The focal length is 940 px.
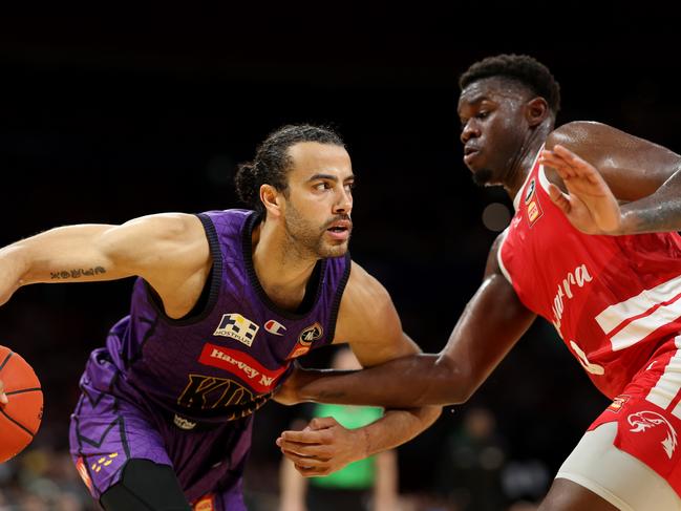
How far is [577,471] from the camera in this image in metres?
3.32

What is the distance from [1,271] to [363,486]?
4.98 meters

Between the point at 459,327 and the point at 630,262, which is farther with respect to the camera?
the point at 459,327

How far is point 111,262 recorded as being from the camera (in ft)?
12.4

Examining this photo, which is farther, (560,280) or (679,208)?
(560,280)

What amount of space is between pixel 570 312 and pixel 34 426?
7.16 ft

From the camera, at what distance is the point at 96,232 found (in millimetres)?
3855

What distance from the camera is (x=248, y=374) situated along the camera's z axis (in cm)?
407

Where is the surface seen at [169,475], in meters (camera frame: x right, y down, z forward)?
(-0.68, 0.88, 3.74)

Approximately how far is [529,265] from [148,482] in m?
1.86

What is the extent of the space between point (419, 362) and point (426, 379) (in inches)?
3.3

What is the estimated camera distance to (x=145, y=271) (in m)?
3.83

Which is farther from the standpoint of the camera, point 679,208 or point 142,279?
point 142,279

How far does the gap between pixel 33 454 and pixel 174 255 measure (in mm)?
7189

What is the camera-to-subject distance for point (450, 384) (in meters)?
4.41

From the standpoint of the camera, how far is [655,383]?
3412 mm

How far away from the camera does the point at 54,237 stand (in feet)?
12.4

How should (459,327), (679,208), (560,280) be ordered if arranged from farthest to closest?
(459,327), (560,280), (679,208)

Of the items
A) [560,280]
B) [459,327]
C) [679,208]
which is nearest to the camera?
[679,208]

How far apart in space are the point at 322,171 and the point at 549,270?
106 cm

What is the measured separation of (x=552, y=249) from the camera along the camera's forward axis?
12.8ft

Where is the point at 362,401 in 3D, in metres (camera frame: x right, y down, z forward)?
(0.10, 0.69, 4.41)

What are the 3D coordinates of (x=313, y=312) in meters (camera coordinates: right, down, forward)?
(-0.12, 0.25, 4.09)
